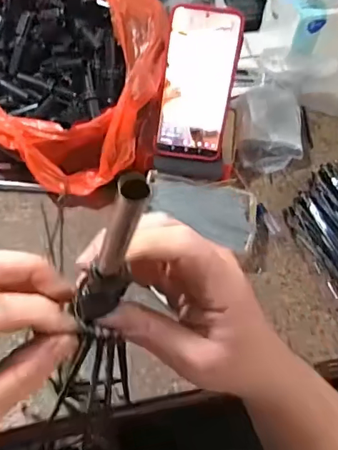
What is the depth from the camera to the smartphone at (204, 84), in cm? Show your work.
Edge pixels: (209, 5), (188, 160)
Real span parallel to the image plane ≈ 17.1 cm
Span in pixels = √((209 - 188)² + (160 - 5)²) = 156 px
Focal length ≈ 480 px
Distance = focal length · real span / span in pixels = 480 · 17.1 / 156 = 52.6 cm
